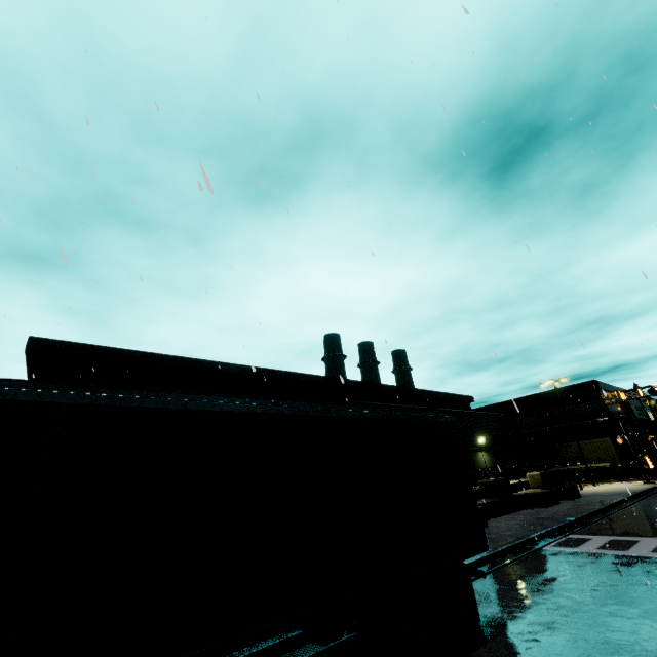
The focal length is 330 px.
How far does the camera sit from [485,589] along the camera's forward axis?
827 centimetres

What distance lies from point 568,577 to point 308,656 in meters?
7.14

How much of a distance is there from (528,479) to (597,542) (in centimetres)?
1282

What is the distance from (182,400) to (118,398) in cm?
72

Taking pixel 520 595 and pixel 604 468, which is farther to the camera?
pixel 604 468

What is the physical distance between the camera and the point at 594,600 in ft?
23.1

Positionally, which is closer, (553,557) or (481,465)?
(553,557)

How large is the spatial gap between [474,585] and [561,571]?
259cm

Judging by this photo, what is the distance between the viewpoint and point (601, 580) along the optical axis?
8078 millimetres

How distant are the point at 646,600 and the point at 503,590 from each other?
8.97 feet

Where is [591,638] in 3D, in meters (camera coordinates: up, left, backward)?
(-5.25, -4.46, -5.57)

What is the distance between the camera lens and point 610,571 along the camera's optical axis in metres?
8.65

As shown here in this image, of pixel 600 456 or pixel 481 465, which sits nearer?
pixel 481 465

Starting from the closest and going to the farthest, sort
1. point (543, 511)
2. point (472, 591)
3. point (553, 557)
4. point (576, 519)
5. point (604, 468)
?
point (472, 591)
point (553, 557)
point (576, 519)
point (543, 511)
point (604, 468)

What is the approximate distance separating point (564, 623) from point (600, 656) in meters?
1.25

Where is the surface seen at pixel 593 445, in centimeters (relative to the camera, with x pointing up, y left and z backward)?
(-1259, -2868, -3550)

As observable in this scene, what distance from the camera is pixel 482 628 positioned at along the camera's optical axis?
6.29 meters

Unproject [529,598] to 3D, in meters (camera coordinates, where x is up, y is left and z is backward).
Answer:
(-6.12, -4.54, -7.43)

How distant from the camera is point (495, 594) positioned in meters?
7.88

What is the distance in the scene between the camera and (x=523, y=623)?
20.7ft

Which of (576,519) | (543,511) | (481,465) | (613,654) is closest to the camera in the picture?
(613,654)

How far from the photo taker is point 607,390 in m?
42.5

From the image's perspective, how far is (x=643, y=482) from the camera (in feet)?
88.1
